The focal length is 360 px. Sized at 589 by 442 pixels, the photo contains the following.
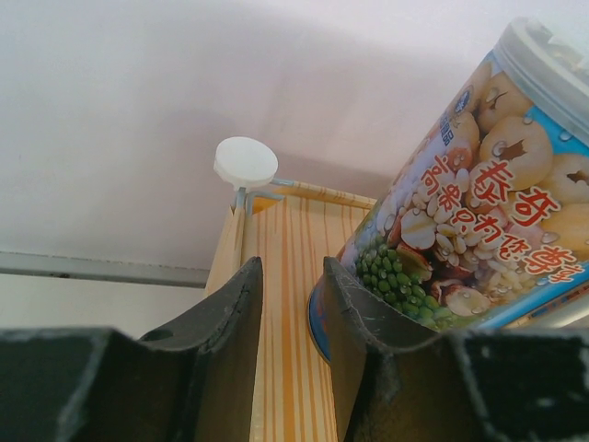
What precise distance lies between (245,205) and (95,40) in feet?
0.569

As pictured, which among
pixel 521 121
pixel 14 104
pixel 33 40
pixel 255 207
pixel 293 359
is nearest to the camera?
pixel 521 121

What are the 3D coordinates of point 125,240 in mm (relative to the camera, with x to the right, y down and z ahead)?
(-213, 24, 442)

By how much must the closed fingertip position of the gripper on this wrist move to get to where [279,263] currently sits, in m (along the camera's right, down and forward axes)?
(-0.007, 0.003, 0.034)

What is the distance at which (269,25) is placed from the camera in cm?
25.4

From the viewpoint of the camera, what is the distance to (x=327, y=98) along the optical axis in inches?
12.13

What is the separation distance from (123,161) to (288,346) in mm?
269

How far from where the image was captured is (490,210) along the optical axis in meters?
0.093

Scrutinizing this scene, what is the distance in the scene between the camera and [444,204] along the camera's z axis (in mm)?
106

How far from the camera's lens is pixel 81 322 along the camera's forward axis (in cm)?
41.0

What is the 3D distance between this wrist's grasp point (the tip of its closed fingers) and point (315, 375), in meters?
0.050

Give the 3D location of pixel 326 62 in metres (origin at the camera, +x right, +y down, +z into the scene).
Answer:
(0.023, -0.126, 0.281)

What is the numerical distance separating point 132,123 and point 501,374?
1.102 feet

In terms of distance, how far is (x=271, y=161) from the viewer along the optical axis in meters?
0.211

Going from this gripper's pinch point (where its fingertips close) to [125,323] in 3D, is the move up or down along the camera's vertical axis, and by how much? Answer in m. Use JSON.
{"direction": "down", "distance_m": 0.103}

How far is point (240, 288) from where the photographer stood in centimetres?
10.7

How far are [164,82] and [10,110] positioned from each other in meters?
0.130

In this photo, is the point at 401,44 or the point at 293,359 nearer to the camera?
the point at 293,359

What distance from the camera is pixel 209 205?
0.407m

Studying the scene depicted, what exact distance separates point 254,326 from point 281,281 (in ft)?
0.200

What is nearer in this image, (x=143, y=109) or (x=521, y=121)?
(x=521, y=121)

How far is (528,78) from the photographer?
8.2 centimetres

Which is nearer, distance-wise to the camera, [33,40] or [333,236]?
[333,236]

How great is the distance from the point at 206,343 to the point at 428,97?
31.5 centimetres

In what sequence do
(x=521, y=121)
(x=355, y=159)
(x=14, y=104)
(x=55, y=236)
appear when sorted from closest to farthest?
(x=521, y=121) → (x=14, y=104) → (x=355, y=159) → (x=55, y=236)

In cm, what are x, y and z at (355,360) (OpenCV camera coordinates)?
(1.1, 2.6, 6.7)

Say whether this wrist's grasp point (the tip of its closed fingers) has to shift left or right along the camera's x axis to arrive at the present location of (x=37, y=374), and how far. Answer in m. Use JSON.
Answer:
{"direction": "left", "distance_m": 0.021}
